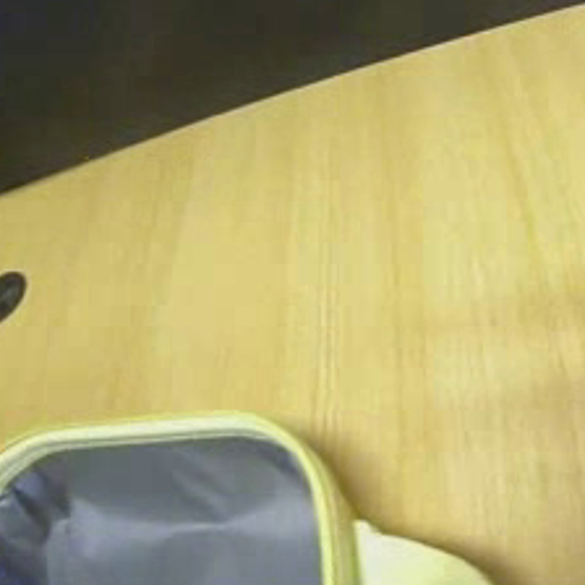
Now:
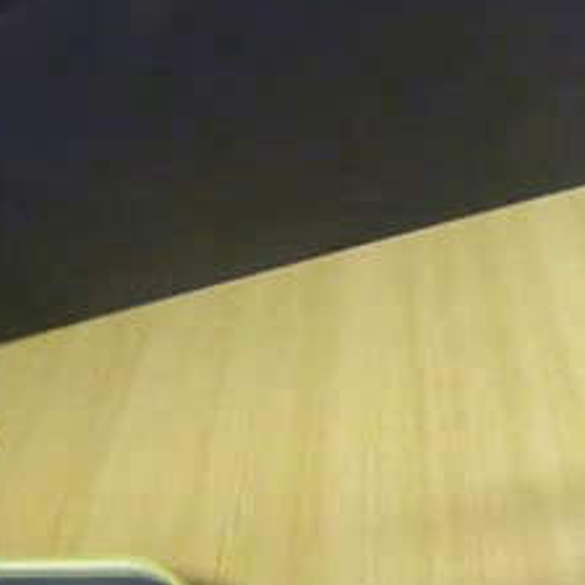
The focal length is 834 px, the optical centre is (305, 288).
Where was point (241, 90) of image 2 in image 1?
out of view
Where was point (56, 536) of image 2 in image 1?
[118, 392]
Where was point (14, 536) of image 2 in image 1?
[69, 397]
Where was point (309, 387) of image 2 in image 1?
[396, 206]
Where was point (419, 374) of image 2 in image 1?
[520, 186]
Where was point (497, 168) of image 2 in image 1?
out of view
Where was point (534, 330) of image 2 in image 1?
out of view
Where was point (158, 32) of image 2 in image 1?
out of view
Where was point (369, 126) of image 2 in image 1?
out of view
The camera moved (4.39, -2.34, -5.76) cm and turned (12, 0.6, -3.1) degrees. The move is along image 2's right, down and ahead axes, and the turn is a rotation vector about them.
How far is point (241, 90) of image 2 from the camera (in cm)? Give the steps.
In image 1: out of view, so can't triangulate
Estimated depth ≈ 49.3 cm
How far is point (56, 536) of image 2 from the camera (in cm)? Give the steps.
In image 1: (118, 392)
Lens distortion: too large to triangulate
Estimated depth ≈ 49.8 cm
